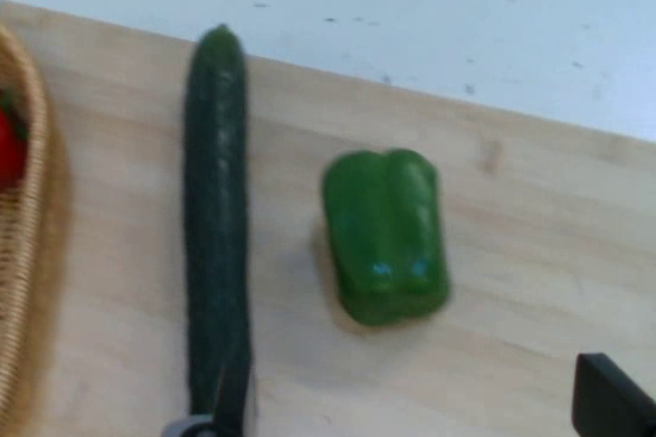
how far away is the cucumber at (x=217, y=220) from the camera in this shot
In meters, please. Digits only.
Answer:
0.400
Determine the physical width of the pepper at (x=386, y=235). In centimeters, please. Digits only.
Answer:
5.5
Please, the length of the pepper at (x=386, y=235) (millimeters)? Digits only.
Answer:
89
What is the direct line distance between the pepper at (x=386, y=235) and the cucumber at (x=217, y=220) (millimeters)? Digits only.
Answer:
99
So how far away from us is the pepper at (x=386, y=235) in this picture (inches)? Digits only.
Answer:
13.9
